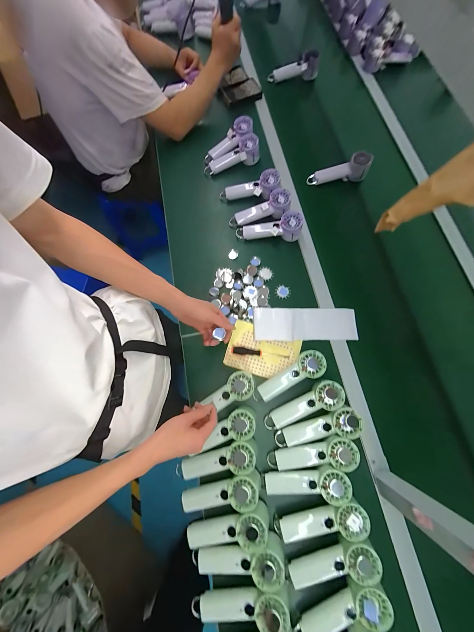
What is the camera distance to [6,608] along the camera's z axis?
911mm

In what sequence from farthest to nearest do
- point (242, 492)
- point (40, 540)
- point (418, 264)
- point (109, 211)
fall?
point (109, 211) > point (418, 264) > point (242, 492) > point (40, 540)

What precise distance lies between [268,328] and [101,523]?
1221mm

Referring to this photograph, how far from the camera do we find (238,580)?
0.454 metres

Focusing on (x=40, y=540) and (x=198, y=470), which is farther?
(x=198, y=470)

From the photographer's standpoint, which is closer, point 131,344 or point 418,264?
point 131,344

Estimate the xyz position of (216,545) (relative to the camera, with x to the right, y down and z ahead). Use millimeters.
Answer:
(-43, 489, 478)

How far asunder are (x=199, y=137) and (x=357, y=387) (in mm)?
970

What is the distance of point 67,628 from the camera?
0.863 meters

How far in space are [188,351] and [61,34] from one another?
2.965 ft

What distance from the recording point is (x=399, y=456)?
67.8 cm

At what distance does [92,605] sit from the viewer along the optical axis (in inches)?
35.53

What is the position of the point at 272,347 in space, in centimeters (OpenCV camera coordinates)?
(9.7, 8.6, 60.9)

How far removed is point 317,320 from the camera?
2.064 ft

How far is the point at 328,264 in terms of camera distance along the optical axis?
3.487 feet

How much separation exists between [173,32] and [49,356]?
4.432 feet

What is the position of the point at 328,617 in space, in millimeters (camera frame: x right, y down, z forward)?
(181, 596, 443)

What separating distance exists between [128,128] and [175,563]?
1.628 meters

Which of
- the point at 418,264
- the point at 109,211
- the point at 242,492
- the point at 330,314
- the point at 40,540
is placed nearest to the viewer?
the point at 40,540

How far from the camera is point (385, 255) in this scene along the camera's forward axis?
2.935ft

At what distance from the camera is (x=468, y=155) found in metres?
0.161

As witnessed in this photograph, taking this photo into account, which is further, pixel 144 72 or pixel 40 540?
pixel 144 72

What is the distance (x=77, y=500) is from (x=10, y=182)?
0.394m
